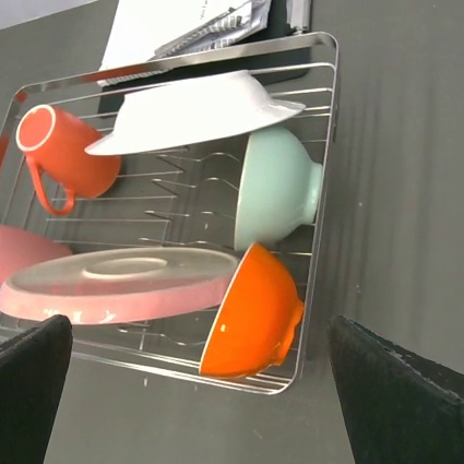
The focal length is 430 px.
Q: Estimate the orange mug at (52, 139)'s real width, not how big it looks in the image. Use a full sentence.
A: To grasp the orange mug at (52, 139), the gripper must open about 9.1 cm.
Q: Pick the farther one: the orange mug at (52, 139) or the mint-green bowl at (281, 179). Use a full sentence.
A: Of the two, the orange mug at (52, 139) and the mint-green bowl at (281, 179), the farther is the orange mug.
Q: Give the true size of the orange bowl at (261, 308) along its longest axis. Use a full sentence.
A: End to end, the orange bowl at (261, 308) spans about 9.2 cm.
